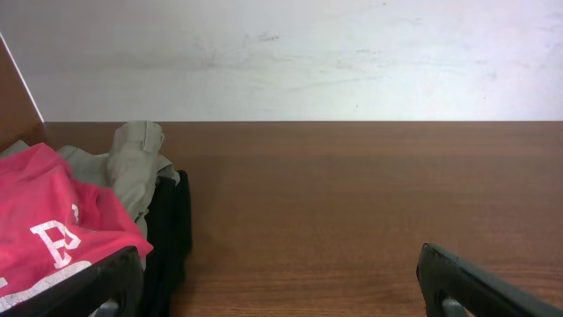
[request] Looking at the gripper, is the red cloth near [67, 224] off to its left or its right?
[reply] left
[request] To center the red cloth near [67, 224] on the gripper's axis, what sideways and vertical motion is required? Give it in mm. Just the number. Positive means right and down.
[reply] -166, 70
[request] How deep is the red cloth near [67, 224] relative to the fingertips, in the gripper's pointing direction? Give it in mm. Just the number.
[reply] 103
